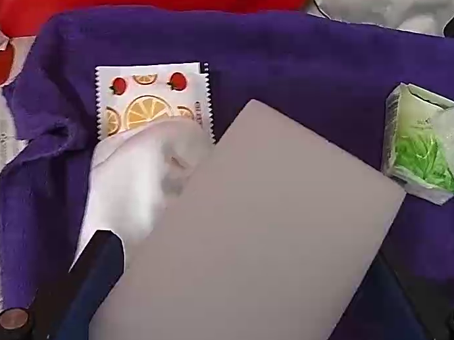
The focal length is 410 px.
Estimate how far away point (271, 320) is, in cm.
8.9
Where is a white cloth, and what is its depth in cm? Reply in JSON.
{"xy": [139, 170], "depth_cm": 16.2}
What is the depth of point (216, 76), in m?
0.257
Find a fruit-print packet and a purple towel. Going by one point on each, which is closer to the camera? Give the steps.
Fruit-print packet: pixel (139, 95), depth ≈ 21.5 cm
Purple towel: pixel (329, 75), depth ≈ 28.4 cm
Comparison: 21.5 < 28.4
Closer to the camera: fruit-print packet
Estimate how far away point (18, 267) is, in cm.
14.6
